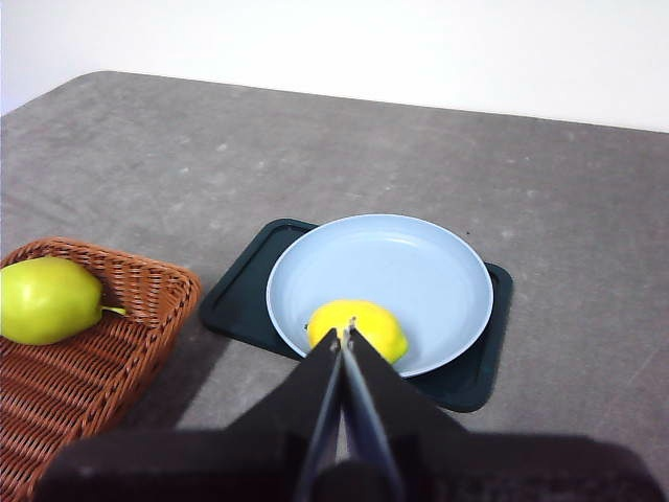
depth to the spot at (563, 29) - 0.606 m
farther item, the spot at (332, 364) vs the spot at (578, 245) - the spot at (578, 245)
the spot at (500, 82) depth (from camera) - 0.677 m
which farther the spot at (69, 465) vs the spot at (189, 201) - the spot at (189, 201)
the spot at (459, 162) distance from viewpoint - 0.615 m
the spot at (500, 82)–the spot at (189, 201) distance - 0.461 m
